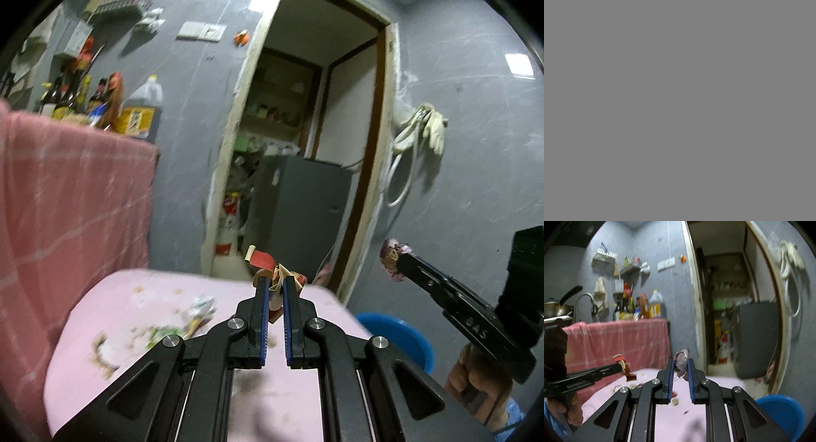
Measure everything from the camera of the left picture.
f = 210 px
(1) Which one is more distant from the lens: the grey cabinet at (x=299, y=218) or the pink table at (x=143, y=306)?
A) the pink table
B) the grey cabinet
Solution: B
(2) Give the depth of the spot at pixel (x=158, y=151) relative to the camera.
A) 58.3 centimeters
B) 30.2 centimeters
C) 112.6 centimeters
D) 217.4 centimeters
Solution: A
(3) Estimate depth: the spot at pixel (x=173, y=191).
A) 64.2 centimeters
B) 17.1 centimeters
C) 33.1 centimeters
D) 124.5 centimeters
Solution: A
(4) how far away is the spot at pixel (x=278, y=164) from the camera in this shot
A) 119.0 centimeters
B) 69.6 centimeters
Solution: A
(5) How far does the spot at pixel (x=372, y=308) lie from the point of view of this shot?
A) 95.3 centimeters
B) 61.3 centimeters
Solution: A
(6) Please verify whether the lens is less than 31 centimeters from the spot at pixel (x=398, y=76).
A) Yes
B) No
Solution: B
